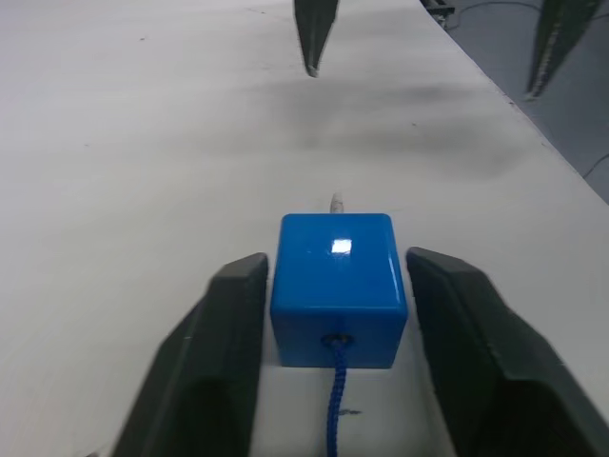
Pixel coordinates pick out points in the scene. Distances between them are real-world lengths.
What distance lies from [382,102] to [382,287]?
12.7 centimetres

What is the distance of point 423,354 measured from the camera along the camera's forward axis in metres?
0.097

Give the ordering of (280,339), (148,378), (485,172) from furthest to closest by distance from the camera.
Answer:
(485,172) → (280,339) → (148,378)

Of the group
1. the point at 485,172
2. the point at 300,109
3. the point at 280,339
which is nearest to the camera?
the point at 280,339

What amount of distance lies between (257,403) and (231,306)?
3.1 cm

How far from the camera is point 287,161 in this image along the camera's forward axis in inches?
6.09

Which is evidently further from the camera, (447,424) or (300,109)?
(300,109)

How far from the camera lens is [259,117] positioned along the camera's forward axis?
179mm

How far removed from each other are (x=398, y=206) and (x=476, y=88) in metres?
0.101

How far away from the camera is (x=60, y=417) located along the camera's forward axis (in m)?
0.091

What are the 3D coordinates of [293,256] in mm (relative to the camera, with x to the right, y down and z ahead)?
(-2, 7, 89)

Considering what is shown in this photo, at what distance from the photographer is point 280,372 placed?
96 millimetres

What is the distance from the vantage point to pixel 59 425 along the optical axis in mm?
90

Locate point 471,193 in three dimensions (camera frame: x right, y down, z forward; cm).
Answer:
(6.1, -1.2, 13.6)

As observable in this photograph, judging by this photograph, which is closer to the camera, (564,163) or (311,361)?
(311,361)

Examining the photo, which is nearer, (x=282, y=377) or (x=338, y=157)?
(x=282, y=377)

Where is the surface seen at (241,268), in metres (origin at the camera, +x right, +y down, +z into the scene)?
(-0.015, 0.010, 0.088)

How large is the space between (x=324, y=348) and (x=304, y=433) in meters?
0.019

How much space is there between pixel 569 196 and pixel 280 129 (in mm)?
118

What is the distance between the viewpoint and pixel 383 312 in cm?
7.8

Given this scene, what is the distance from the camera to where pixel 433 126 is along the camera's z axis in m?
0.167

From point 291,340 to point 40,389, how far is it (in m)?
0.068

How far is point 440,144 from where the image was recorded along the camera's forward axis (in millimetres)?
157
